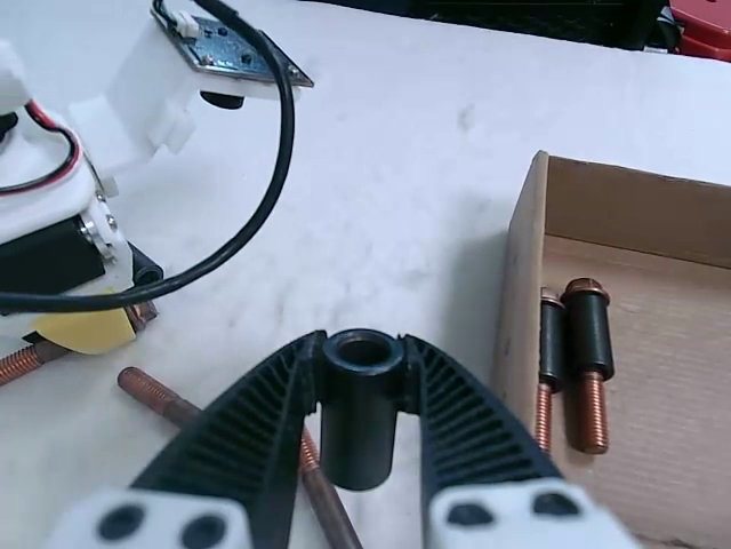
- depth to the spot at [340, 440]: 13 cm
- proximity winner the spot at [134, 448] vs the spot at [659, 197]: the spot at [134, 448]
- distance between the spot at [265, 345] and the spot at [449, 301]: 9 cm
- camera range to the spot at [62, 380]: 21 cm
- the spot at [449, 301] depth estimate: 25 cm
- deeper of the spot at [265, 345] and the spot at [490, 502]: the spot at [265, 345]
- the spot at [490, 502] to the spot at [134, 448] straight line: 16 cm
